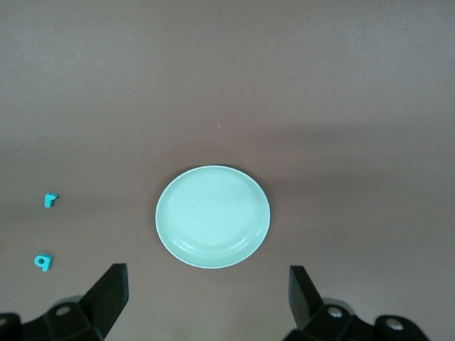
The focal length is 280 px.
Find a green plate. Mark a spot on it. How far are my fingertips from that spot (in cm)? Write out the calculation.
Where the fingertips would meet: pixel (211, 271), depth ≈ 16.4 cm
Green plate: pixel (212, 218), depth ≈ 50.0 cm
Forward = object depth − fingertip depth = 50.0 − 16.4 = 33.6 cm
Right of the fingertips ≈ -2.0 cm
Down from the fingertips ≈ 2.5 cm
Total distance = √(forward² + right² + down²) = √(33.6² + (-2.0)² + 2.5²) = 33.8 cm
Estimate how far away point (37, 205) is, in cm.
47.2
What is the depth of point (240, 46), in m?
0.419
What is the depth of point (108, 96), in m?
0.427
